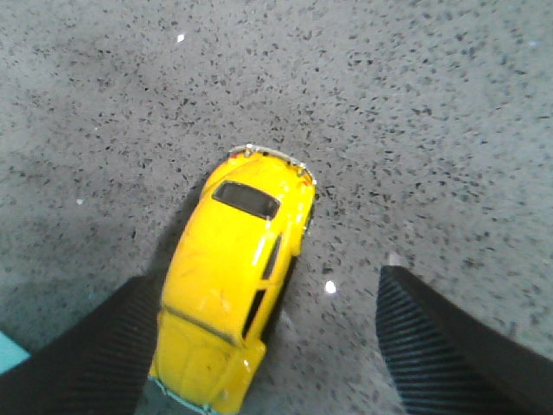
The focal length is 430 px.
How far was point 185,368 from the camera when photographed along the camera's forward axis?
6.56 inches

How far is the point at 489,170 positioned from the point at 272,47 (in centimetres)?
11.0

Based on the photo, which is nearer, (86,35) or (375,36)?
(375,36)

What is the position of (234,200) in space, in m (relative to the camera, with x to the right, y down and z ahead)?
(-0.016, -0.003, 0.162)

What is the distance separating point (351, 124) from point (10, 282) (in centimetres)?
18.9

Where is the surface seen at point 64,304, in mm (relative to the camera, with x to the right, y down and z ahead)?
(-105, 48, 216)

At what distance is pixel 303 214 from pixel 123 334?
3.71 inches

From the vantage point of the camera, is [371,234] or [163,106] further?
[163,106]

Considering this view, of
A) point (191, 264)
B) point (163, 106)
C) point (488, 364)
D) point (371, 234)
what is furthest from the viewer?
point (163, 106)

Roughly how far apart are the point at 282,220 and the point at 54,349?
0.316ft

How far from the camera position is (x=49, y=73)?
226 millimetres

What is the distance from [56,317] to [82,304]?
0.015m

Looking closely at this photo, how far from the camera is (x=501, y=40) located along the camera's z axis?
0.175 metres

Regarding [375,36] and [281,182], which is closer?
[281,182]

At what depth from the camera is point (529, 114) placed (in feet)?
0.562

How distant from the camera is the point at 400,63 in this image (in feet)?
0.605

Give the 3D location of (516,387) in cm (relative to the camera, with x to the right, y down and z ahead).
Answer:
(3.6, 2.7, 6.5)

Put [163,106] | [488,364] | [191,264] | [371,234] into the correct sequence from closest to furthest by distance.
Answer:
1. [488,364]
2. [191,264]
3. [371,234]
4. [163,106]

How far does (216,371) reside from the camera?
0.165 m

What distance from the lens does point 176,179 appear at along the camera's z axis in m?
0.206

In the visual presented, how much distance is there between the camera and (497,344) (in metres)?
0.076

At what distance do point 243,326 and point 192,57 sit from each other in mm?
130

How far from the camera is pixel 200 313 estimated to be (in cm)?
15.9
